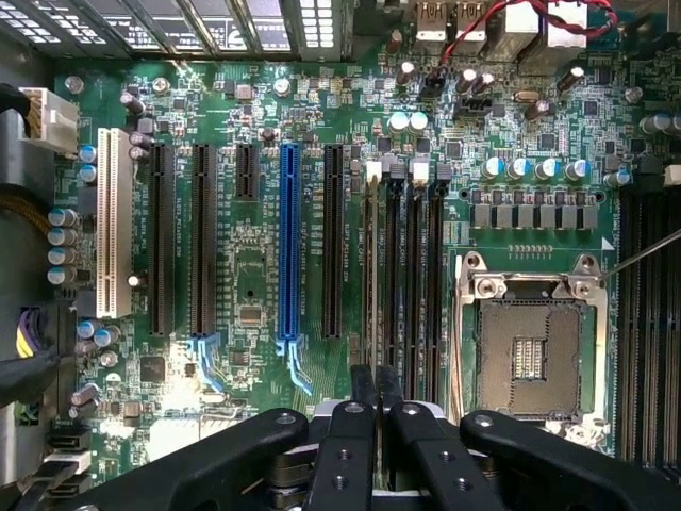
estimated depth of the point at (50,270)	18.9 centimetres
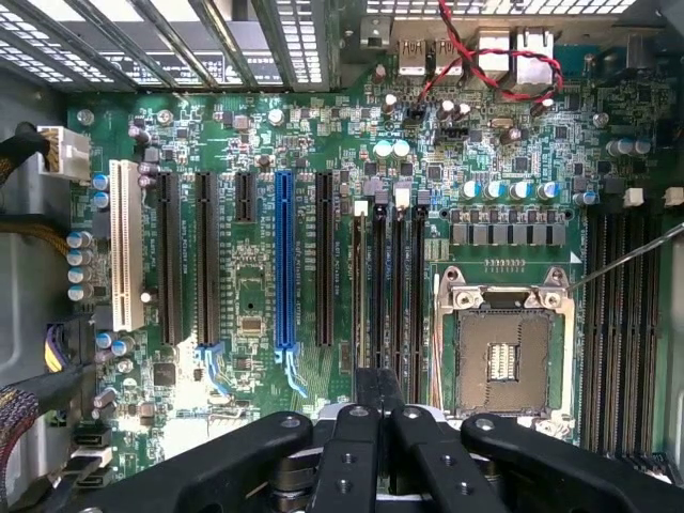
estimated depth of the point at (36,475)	21.0 centimetres
